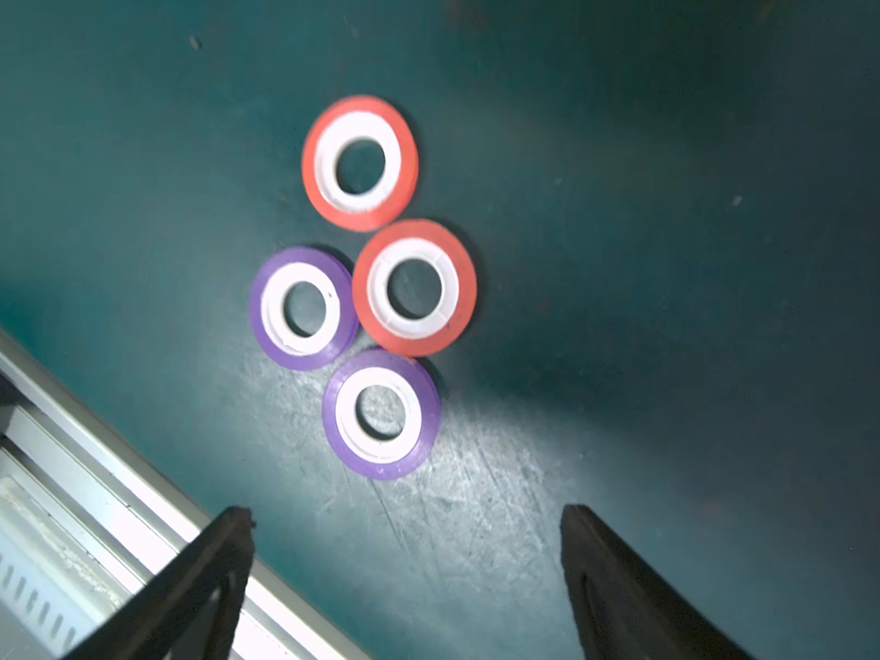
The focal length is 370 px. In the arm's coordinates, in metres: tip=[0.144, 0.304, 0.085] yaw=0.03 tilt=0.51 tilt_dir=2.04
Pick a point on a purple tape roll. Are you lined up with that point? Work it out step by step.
Purple tape roll: pixel (377, 459)
Where the gripper would land: (433, 447)
Gap right in the picture ≈ -0.025 m
Gap up in the picture ≈ -0.007 m
Picture right, in the arm's axes = (cos(yaw), sin(yaw)) = (cos(0.03), sin(0.03)) = (1.000, 0.030)
Picture up, in the arm's axes = (-sin(yaw), cos(yaw)) = (-0.030, 1.000)
Move = gap right × picture right + gap up × picture up = -0.025 × (1.000, 0.030) + (-0.007) × (-0.030, 1.000) = (-0.025, -0.008) m
Goal = tip + move = (0.144, 0.304) + (-0.025, -0.008) = (0.119, 0.296) m
Distance to move = √((-0.025)² + (-0.008)²) = 0.026 m
Lined up (within 0.02 m)? 0.026 ≥ 0.02, so no
